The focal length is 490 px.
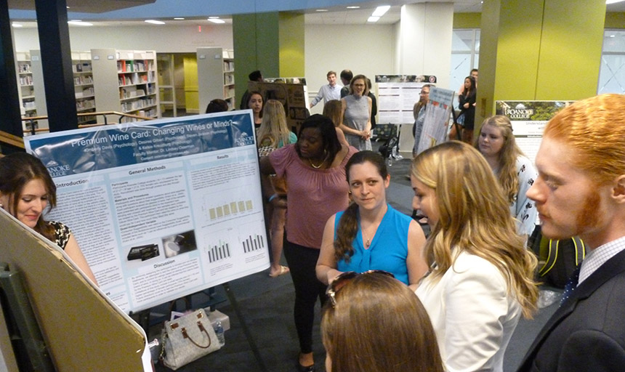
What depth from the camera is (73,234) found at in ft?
6.30

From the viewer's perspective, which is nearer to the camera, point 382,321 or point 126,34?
point 382,321

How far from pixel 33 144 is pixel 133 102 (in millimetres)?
10238

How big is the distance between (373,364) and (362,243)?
3.95 ft

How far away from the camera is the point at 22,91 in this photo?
11680 millimetres

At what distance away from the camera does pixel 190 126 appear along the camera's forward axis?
7.30 feet

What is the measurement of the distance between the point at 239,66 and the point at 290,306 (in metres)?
5.50

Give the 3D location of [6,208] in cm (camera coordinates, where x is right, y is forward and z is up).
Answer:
(-119, 190, -9)

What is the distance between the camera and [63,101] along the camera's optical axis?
424 centimetres

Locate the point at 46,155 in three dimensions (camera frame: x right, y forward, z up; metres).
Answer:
(-1.04, 1.90, 0.12)

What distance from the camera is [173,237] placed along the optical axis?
220 centimetres

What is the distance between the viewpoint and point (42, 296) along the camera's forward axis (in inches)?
31.0

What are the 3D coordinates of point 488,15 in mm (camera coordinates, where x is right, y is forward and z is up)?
(1949, 5426, 1893)

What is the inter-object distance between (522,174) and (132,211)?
2481 mm

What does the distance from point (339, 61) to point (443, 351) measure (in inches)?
561

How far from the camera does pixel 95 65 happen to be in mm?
10273

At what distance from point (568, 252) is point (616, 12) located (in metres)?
12.1

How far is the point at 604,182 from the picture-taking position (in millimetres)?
861

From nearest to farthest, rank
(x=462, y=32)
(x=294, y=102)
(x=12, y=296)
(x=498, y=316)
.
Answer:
1. (x=12, y=296)
2. (x=498, y=316)
3. (x=294, y=102)
4. (x=462, y=32)

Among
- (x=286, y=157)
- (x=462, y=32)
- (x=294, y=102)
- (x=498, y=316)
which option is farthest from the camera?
(x=462, y=32)

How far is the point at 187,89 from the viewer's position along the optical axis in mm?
8648

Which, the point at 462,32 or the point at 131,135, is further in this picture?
the point at 462,32

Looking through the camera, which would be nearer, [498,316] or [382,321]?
[382,321]
